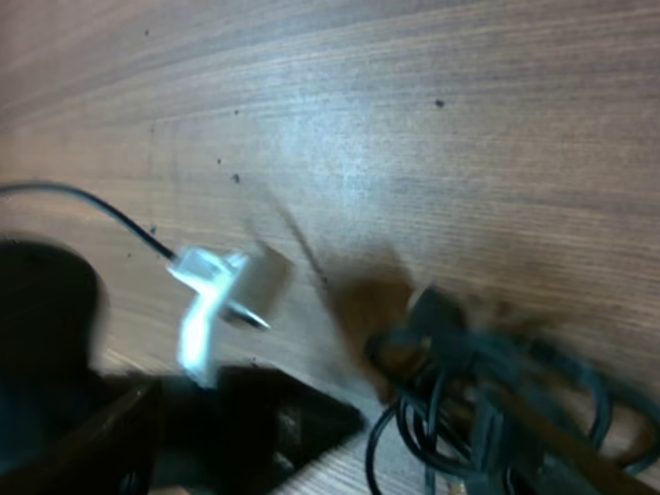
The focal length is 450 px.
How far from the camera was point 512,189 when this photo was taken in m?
0.227

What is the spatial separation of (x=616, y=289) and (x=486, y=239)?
0.207ft

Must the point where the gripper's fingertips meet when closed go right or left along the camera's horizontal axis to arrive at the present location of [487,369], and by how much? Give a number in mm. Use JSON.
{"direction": "right", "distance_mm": 86}

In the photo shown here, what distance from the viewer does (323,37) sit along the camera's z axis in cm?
28.5

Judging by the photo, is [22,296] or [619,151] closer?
[22,296]

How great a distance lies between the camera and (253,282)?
23.7 cm

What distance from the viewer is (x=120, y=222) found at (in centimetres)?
44.2

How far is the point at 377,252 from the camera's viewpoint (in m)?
0.276

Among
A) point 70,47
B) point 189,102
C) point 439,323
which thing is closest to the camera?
point 439,323

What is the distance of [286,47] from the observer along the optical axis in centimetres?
30.3

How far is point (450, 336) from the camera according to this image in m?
0.248

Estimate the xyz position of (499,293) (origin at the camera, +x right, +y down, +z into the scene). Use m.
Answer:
(0.089, 0.024, 0.235)

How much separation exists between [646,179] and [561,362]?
9.3 cm

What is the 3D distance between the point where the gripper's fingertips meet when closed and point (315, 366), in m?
0.223

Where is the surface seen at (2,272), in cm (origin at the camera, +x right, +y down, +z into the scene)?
(-10.9, 0.8, 14.5)

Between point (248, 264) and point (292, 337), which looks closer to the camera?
point (248, 264)

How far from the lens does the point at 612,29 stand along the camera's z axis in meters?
0.198

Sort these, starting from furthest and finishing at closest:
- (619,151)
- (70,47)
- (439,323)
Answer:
1. (70,47)
2. (439,323)
3. (619,151)

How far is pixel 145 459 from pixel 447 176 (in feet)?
0.675

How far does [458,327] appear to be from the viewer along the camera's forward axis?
0.248 m

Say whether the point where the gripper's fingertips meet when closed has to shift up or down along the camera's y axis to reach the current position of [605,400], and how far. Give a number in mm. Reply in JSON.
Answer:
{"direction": "down", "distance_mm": 38}

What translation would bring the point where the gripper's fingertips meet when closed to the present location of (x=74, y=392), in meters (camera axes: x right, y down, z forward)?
(-0.092, 0.018, 0.066)

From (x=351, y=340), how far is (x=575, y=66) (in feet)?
0.642

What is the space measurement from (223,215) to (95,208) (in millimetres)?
200

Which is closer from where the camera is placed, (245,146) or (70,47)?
(245,146)

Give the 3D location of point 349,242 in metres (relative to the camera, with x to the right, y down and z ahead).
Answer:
(0.013, -0.003, 0.286)

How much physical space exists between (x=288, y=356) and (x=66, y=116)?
1.257 feet
